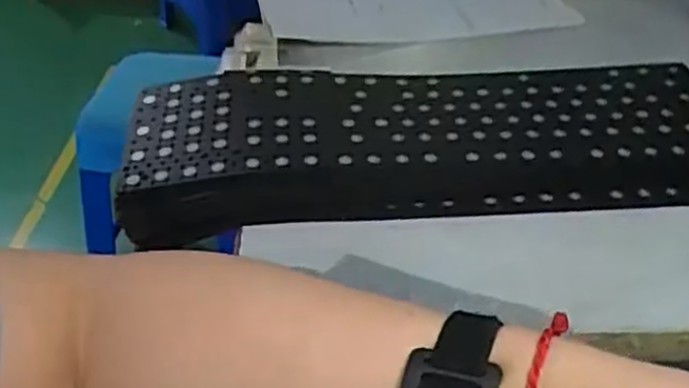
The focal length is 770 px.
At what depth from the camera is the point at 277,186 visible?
499 mm

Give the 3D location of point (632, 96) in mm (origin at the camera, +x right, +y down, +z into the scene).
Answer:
(221, -75, 587)

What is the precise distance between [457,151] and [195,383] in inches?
10.71

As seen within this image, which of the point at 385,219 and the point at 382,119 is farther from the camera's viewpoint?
the point at 382,119

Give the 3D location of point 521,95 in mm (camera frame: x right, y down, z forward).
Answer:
(137, -77, 595)

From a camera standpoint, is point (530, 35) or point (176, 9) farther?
point (176, 9)

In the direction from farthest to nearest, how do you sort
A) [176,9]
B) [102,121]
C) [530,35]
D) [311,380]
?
[176,9] → [102,121] → [530,35] → [311,380]

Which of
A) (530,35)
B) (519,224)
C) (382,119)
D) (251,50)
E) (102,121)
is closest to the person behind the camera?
(519,224)

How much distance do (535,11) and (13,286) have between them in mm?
555

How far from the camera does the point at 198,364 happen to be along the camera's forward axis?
0.326 metres

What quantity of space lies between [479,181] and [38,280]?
29.2 centimetres

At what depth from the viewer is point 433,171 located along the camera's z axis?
51.6 cm

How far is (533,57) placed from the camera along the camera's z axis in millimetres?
707

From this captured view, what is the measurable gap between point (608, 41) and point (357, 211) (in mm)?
378

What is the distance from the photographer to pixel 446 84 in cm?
59.9

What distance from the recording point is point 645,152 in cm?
53.6

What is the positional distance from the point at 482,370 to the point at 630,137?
321 millimetres

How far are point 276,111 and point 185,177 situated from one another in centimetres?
8.1

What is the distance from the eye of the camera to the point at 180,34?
7.283 ft

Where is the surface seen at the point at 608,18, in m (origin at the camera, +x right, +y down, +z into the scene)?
(0.253, -0.168, 0.736)

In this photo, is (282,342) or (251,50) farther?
(251,50)

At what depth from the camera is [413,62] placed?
0.671 m

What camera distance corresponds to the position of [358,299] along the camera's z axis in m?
0.320
